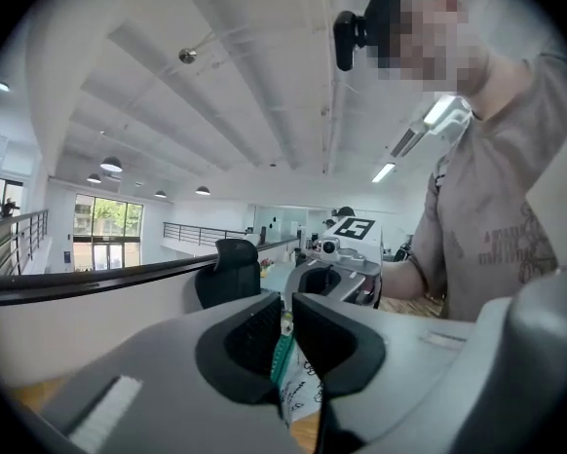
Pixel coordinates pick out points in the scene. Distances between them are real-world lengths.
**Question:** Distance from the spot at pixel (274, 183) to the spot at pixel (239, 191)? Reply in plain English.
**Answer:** My estimate is 1.5 meters.

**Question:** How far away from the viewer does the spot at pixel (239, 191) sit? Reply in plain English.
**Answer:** 5.9 meters.

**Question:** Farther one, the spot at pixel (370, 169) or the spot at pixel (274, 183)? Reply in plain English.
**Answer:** The farther one is the spot at pixel (274, 183).

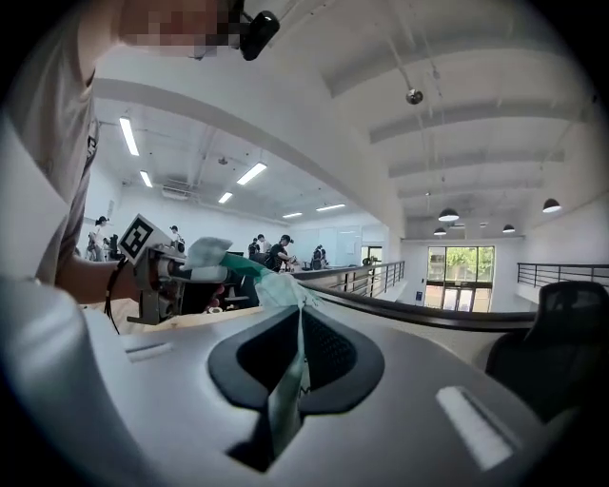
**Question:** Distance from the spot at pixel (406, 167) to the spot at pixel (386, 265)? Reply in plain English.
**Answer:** My estimate is 2.9 meters.

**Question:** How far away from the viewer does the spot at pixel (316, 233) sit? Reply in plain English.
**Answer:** 6.5 meters.

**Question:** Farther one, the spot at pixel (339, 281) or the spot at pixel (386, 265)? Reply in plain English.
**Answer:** The farther one is the spot at pixel (386, 265).

